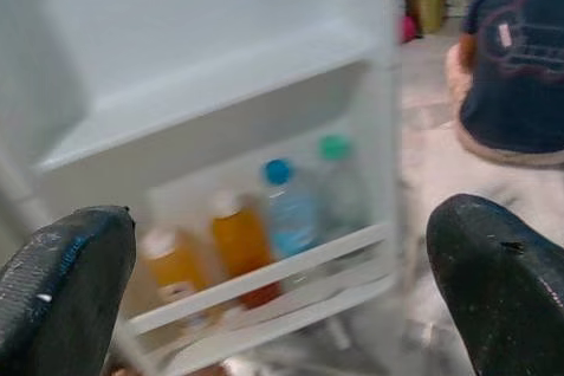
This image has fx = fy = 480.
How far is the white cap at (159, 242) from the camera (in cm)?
52.6
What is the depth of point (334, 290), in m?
0.60
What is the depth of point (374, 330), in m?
0.92
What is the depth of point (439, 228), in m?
0.10
